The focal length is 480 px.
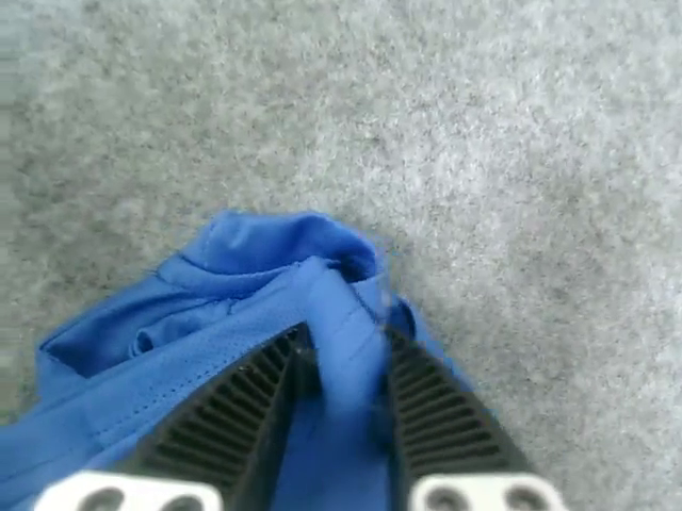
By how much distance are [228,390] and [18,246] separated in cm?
8.4

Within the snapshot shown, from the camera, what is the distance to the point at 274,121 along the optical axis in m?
0.147

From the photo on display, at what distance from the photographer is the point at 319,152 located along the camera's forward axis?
15.0cm

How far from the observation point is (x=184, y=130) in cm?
14.2

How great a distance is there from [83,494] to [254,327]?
0.206 feet

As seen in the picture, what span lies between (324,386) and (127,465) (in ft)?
0.164

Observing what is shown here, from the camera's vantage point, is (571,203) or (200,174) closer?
(200,174)

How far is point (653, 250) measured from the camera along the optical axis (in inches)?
6.81

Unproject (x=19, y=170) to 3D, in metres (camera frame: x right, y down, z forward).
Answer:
(-0.094, -0.024, 0.135)

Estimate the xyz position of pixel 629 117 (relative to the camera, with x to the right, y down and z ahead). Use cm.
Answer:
(9.6, -4.8, 16.8)

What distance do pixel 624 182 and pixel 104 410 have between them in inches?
7.02

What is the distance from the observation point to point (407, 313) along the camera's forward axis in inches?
5.60

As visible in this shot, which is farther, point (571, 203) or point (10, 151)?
point (571, 203)

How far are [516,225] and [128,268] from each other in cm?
12.4

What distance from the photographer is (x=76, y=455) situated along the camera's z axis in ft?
0.405

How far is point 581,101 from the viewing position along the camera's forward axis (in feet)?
0.539

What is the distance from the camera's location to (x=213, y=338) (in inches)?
5.05

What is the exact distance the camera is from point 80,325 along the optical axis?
0.132 m

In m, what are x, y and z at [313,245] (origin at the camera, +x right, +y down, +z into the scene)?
(-0.011, -0.003, 0.135)

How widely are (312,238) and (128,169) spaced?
0.189ft

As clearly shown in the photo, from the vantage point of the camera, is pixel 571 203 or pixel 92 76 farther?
pixel 571 203
